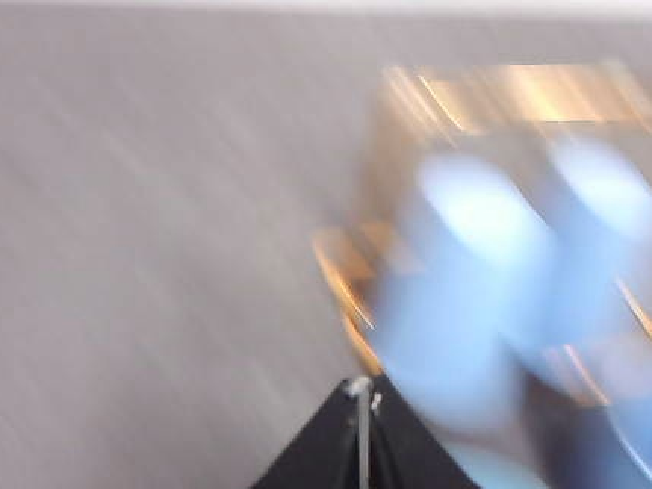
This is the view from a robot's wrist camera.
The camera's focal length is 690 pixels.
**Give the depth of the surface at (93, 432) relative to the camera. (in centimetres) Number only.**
39.4

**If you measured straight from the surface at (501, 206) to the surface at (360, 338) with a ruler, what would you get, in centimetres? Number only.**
15.9

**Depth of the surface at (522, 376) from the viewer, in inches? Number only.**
18.2

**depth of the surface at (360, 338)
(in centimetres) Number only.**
46.4

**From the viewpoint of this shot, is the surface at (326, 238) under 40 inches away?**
yes

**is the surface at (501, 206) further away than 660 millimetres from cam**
no

